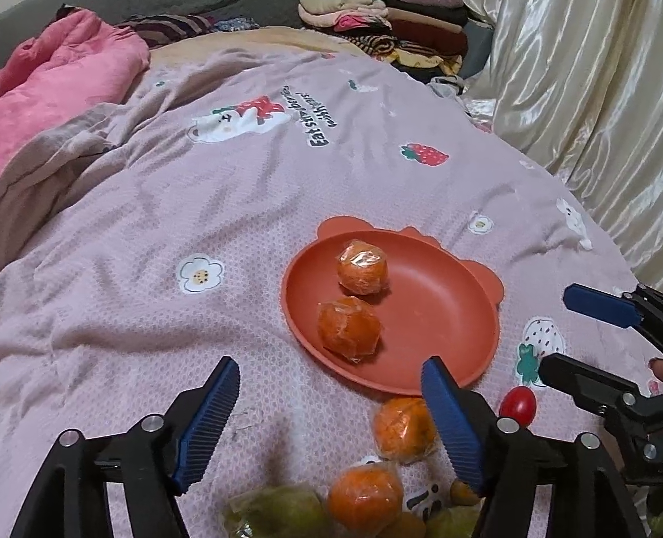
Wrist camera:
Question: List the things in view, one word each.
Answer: Plate, oranges, tomato, gripper, bedspread, curtain, clothes

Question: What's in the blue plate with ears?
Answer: The plate is orange-red; it holds two wrapped orange fruits.

Question: Is the distance from the camera to the wrapped green fruit at [274, 519] greater than the distance to the red tomato at [520, 403]? (yes/no)
Answer: no

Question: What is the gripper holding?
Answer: The gripper in front is open and isn't holding anything.

